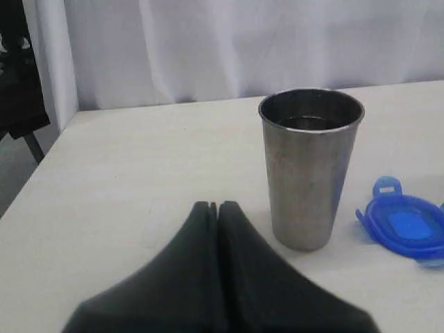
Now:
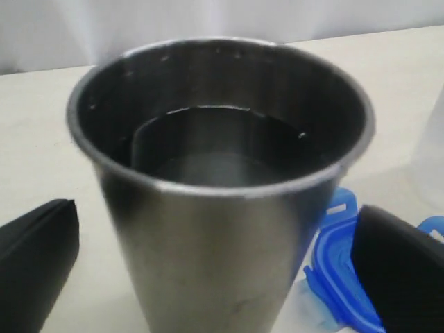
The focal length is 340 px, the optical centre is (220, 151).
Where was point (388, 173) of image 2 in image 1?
[435, 174]
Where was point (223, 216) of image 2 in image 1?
[303, 142]
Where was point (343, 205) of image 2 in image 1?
[392, 187]
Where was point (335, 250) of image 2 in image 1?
[381, 209]
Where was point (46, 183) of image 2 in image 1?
[215, 162]
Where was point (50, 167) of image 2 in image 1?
[216, 154]
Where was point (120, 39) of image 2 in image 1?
[255, 82]
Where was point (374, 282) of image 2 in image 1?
on the gripper
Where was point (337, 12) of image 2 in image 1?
[428, 60]
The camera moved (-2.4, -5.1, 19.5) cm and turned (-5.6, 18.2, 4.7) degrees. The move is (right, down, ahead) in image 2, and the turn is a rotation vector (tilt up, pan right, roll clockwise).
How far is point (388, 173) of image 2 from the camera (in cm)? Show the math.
In image 1: (435, 174)
Lens distortion: small
Corrected for the turn = (435, 174) rotated by (5.6, -18.2, -4.7) degrees = (305, 128)
Shift in x = 305 − 388 = -83 px
Pixels from centre = 305 − 220 = 85 px
Depth = (focal length × move right − pixels from centre × move ahead) ÷ shift = (340 × (-2.4) − 85 × 19.5) ÷ (-83) = (-816 − 1657.5) ÷ (-83) = -2473.5 ÷ (-83) = 29.8 cm
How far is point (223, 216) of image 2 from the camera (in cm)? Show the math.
In image 1: (303, 142)
Lens distortion: small
Corrected for the turn = (303, 142) rotated by (5.6, -18.2, -4.7) degrees = (191, 107)
Shift in y = 107 − 216 = -109 px
Pixels from centre = 107 − 151 = -44 px
Depth = (focal length × move down − pixels from centre × move ahead) ÷ shift = (340 × (-5.1) − (-44) × 19.5) ÷ (-109) = (-1734 − (-858)) ÷ (-109) = -876 ÷ (-109) = 8.0 cm
